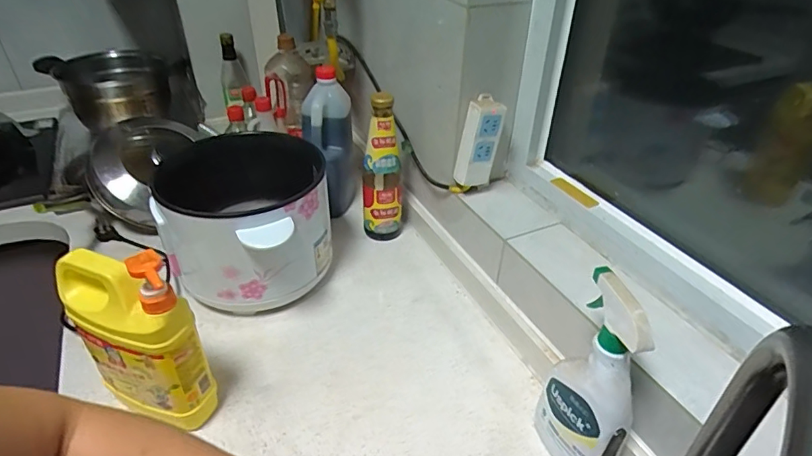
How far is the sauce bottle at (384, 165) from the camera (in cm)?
86.0
